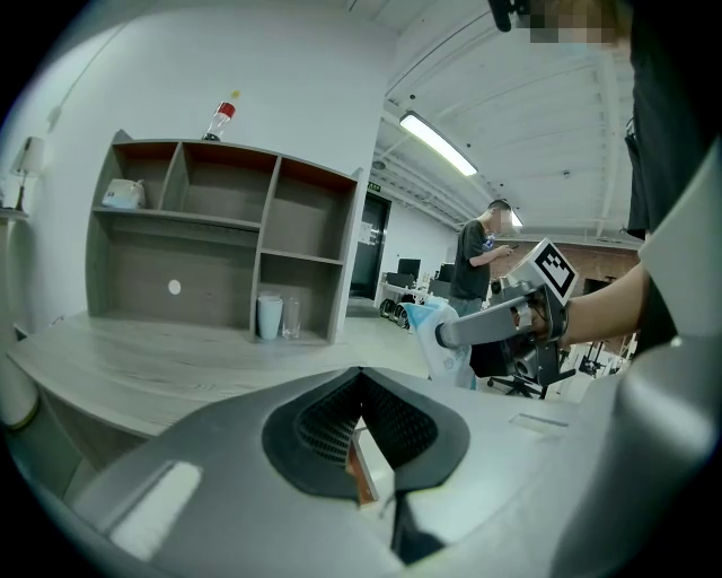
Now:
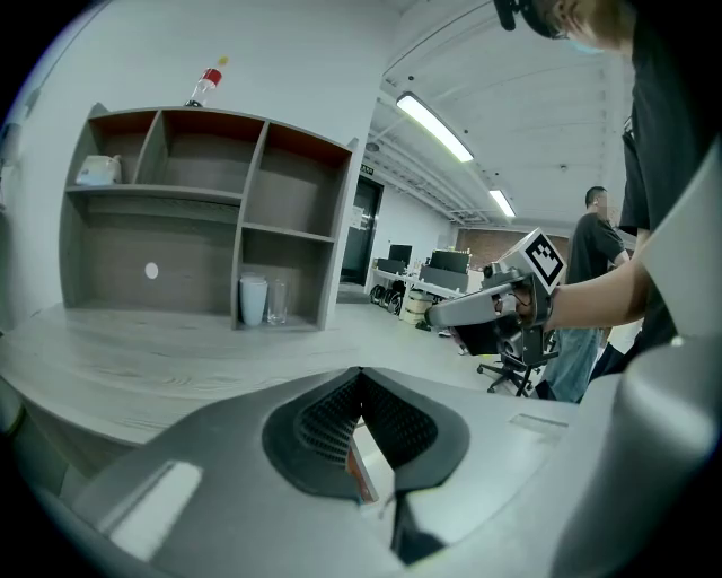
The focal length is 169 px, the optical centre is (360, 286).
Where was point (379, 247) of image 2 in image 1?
[388, 261]
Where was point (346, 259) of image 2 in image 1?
[356, 274]
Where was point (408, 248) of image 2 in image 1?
[417, 262]
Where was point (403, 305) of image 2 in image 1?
[412, 319]
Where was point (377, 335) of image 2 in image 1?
[386, 350]
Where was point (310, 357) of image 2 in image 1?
[321, 369]
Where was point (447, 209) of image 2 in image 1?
[454, 221]
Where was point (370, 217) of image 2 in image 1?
[379, 231]
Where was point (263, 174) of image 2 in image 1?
[277, 202]
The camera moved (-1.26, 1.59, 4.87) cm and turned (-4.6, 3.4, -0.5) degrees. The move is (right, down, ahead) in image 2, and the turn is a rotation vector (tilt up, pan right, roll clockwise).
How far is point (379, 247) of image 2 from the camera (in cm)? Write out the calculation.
Same point in image 1: (388, 261)
Lens distortion: small
Corrected for the turn = (388, 261) rotated by (4.6, -3.4, 0.5) degrees = (378, 247)
Shift in x = 378 - 379 = -1 px, too small to triangulate
Estimated depth ≈ 390.7 cm
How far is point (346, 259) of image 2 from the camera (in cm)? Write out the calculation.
Same point in image 1: (356, 274)
Lens distortion: small
Corrected for the turn = (356, 274) rotated by (4.6, -3.4, 0.5) degrees = (346, 260)
Shift in y = 260 - 259 = 1 px, too small to triangulate
Estimated depth ≈ 369.0 cm
